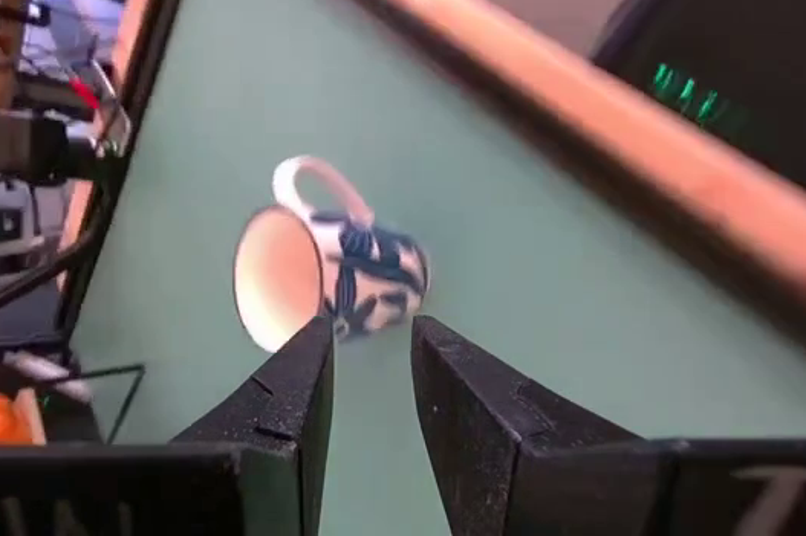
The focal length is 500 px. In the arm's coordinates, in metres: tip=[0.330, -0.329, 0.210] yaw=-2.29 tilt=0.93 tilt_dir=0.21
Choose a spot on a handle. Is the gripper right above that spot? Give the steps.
Handle: at (292, 170)
Where the gripper would land: (656, 339)
Offset right in the image ≈ -0.154 m
Offset up in the image ≈ 0.099 m
Image right, in the arm's axes = (cos(yaw), sin(yaw)) = (cos(-2.29), sin(-2.29)) = (-0.659, -0.752)
Image up, in the arm's axes = (-sin(yaw), cos(yaw)) = (0.752, -0.659)
Move = offset right × image right + offset up × image up = -0.154 × (-0.659, -0.752) + 0.099 × (0.752, -0.659) = (0.176, 0.051) m
Goal = tip + move = (0.330, -0.329) + (0.176, 0.051) = (0.506, -0.278) m
Length of the move = √(0.176² + 0.051²) = 0.183 m
Lined up (within 0.02 m)? 0.183 ≥ 0.02, so no
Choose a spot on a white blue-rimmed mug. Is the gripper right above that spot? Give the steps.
White blue-rimmed mug: at (323, 263)
Where the gripper would land: (656, 339)
Offset right in the image ≈ -0.118 m
Offset up in the image ≈ 0.039 m
Image right, in the arm's axes = (cos(yaw), sin(yaw)) = (cos(-2.29), sin(-2.29)) = (-0.659, -0.752)
Image up, in the arm's axes = (-sin(yaw), cos(yaw)) = (0.752, -0.659)
Move = offset right × image right + offset up × image up = -0.118 × (-0.659, -0.752) + 0.039 × (0.752, -0.659) = (0.107, 0.063) m
Goal = tip + move = (0.330, -0.329) + (0.107, 0.063) = (0.437, -0.266) m
Length of the move = √(0.107² + 0.063²) = 0.124 m
Lined up (within 0.02 m)? 0.124 ≥ 0.02, so no
